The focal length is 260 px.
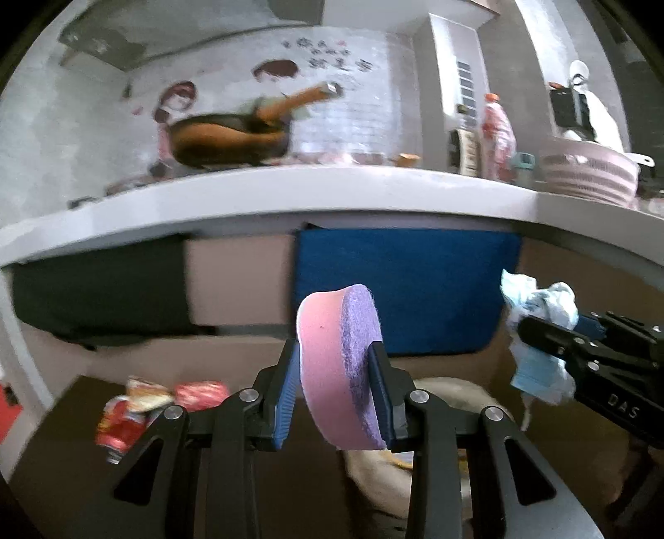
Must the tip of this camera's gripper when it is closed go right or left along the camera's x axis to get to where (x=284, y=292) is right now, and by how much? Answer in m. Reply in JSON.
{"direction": "left", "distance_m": 0.065}

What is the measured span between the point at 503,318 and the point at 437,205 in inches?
10.53

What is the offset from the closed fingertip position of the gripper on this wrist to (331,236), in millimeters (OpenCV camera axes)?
(-1, -89, 184)

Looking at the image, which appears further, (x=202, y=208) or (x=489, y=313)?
(x=489, y=313)

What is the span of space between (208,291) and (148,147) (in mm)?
827

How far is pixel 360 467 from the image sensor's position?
25.4 centimetres

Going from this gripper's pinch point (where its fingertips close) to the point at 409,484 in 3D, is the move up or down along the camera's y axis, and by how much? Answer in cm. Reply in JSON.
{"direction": "down", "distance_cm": 19.3}

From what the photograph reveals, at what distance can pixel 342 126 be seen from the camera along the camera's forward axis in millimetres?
756

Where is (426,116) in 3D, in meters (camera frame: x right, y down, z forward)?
(0.324, -0.568, 0.707)

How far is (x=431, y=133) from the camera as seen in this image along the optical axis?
0.70 m

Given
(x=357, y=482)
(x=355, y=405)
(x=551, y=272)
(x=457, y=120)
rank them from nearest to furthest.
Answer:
1. (x=355, y=405)
2. (x=357, y=482)
3. (x=551, y=272)
4. (x=457, y=120)

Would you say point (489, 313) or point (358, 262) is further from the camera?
point (489, 313)

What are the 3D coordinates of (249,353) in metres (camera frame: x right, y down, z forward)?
(-0.127, 0.112, 0.365)

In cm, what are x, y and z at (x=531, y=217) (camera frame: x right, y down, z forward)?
(32.1, -10.2, 31.0)

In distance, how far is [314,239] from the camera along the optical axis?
1.025 ft

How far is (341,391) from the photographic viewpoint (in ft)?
0.32

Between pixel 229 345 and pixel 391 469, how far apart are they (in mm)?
286

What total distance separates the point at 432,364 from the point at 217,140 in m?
0.58

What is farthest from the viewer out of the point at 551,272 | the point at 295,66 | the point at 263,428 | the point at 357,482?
the point at 295,66

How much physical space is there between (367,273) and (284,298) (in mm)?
116

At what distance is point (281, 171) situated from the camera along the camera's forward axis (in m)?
0.26

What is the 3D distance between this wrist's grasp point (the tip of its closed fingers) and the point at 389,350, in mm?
272

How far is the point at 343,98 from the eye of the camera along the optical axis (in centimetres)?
71.9

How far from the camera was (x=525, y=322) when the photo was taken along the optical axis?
123 millimetres

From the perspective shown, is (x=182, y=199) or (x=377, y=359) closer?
(x=377, y=359)

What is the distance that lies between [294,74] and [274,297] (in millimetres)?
818

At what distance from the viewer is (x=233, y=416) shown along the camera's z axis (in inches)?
2.43
